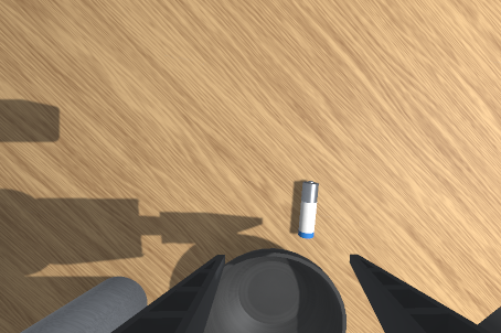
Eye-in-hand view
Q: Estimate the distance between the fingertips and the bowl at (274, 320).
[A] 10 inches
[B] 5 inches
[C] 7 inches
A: [B]
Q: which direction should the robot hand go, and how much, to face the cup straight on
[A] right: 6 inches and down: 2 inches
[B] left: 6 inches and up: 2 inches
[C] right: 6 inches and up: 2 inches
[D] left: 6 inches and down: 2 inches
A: [D]
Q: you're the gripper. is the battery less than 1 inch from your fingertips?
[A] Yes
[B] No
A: [B]
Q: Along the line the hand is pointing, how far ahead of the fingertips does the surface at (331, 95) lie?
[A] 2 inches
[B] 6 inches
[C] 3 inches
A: [C]
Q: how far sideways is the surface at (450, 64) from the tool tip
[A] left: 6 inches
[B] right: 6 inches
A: [B]
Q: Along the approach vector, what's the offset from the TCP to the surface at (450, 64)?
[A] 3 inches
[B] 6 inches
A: [A]
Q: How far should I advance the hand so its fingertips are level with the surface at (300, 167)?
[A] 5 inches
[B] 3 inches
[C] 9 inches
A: [B]
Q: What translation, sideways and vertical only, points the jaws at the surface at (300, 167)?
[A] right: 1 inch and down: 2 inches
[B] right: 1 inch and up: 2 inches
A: [B]
